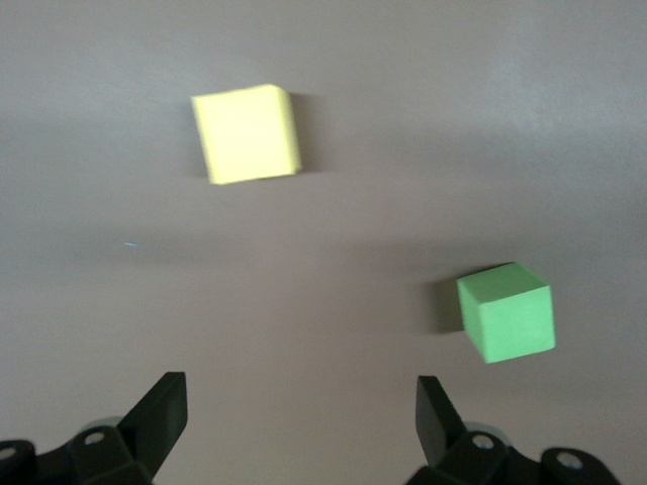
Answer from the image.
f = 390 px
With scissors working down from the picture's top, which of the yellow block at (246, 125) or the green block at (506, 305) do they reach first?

The yellow block

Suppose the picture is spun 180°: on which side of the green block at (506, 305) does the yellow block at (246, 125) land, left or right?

Right

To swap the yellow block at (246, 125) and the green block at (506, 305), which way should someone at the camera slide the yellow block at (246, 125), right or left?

Right

